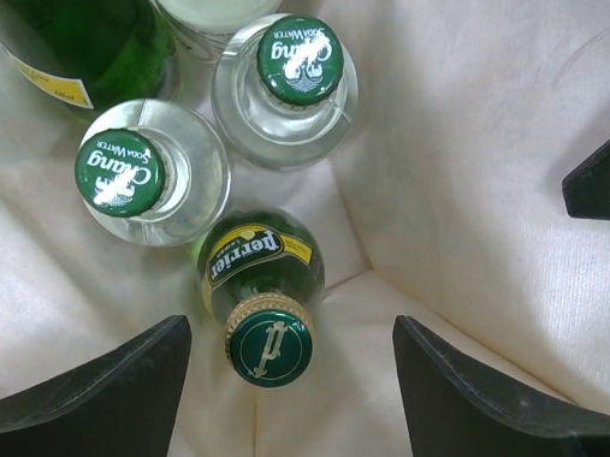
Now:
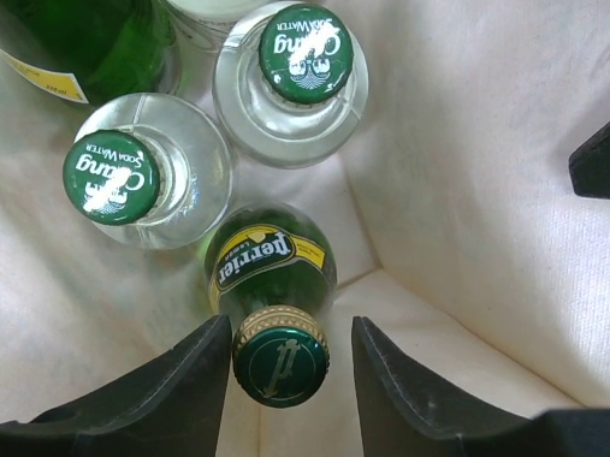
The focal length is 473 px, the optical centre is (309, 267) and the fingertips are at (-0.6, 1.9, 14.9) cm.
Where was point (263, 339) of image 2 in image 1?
[252, 321]
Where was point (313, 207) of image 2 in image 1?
[304, 212]
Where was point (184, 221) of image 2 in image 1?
[185, 217]
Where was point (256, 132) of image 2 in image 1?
[253, 135]
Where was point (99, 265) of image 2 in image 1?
[96, 267]
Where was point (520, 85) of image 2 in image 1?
[494, 93]
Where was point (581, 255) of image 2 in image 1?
[549, 247]
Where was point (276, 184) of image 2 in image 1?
[269, 190]
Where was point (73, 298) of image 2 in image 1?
[80, 289]
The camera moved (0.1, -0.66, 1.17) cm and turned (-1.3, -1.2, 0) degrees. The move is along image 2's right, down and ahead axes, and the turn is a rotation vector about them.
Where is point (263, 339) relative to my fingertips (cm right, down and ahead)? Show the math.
Same point in image 1: (252, 321)
Lens distortion: small
With the camera's turn undone = (252, 321) rotated by (1.3, 1.2, 0) degrees = (262, 310)
Shift in y = 310 − 339 = -29 px
Pixels from centre = 310 − 267 = 43 px
Depth = (focal length × move down − pixels from centre × move ahead) ÷ shift = (473 × (-0.66) − 43 × 1.17) ÷ (-29) = (-312.18 − 50.31) ÷ (-29) = -362.49 ÷ (-29) = 12.5 cm
Right of the camera = (x − centre x) × depth ÷ focal length = (263 − 309) × 12.5 ÷ 473 = -1.2 cm
Down from the camera = (y − centre y) × depth ÷ focal length = (339 − 267) × 12.5 ÷ 473 = 1.9 cm
From the fingertips = (right, down, depth) − fingertips = (-1.2, 1.9, 12.5) − (-0.6, 1.9, 14.9) = (-0.6, 0.0, -2.4) cm
Between the fingers? no
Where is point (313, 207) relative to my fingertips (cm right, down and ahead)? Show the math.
Same point in image 1: (304, 212)
Lens distortion: small
With the camera's turn undone = (304, 212) rotated by (1.3, 1.2, 0) degrees = (314, 201)
Shift in y = 201 − 207 = -6 px, too small to triangulate
Depth by eye ≈ 30.5 cm
Right of the camera = (x − centre x) × depth ÷ focal length = (313 − 309) × 30.5 ÷ 473 = 0.3 cm
Down from the camera = (y − centre y) × depth ÷ focal length = (207 − 267) × 30.5 ÷ 473 = -3.9 cm
From the fingertips = (right, down, depth) − fingertips = (0.3, -3.9, 30.5) − (-0.6, 1.9, 14.9) = (0.9, -5.8, 15.6) cm
Between the fingers? no
